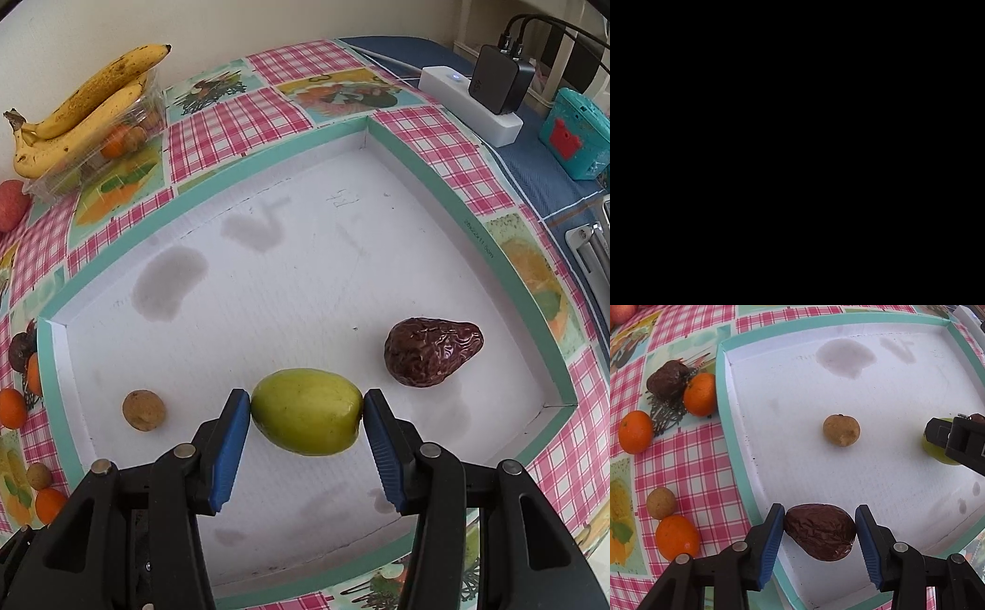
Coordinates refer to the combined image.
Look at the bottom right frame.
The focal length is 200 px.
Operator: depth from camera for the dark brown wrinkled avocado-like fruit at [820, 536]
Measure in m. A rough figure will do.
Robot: 0.10 m
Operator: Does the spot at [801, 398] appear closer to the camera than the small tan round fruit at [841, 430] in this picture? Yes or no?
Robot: No
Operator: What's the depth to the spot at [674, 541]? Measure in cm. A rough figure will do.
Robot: 11 cm
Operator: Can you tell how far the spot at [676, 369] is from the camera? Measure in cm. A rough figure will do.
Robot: 13 cm
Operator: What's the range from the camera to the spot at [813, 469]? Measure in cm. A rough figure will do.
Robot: 14 cm
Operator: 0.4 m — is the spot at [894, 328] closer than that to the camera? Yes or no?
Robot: Yes
